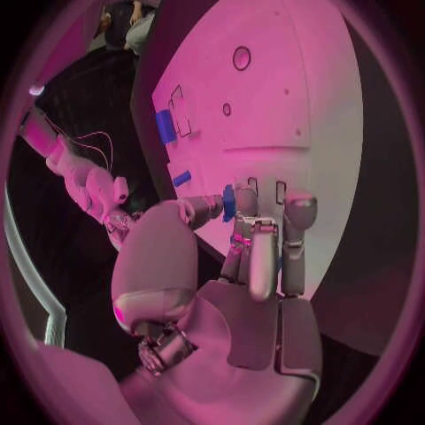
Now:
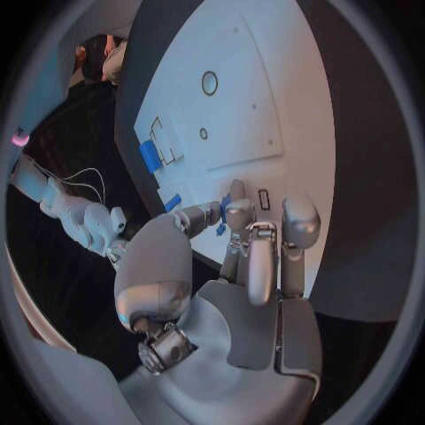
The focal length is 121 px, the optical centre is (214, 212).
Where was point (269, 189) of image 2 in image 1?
[288, 183]
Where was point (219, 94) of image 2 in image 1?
[250, 71]
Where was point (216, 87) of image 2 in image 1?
[248, 63]
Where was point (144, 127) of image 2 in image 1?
[164, 94]
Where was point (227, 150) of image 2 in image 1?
[250, 132]
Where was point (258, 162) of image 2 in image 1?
[281, 151]
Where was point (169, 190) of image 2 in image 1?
[180, 165]
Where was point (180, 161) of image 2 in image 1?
[196, 136]
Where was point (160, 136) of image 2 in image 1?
[179, 106]
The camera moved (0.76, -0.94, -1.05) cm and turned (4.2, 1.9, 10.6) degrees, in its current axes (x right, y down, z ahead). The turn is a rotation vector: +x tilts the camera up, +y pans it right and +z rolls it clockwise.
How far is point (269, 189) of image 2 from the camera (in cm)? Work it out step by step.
Same point in image 1: (288, 183)
Lens distortion: too large to triangulate
Depth by eye ≈ 13.0 cm
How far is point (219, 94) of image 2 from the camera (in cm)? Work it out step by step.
Same point in image 1: (250, 71)
Lens distortion: too large to triangulate
Depth by eye ≈ 10.6 cm
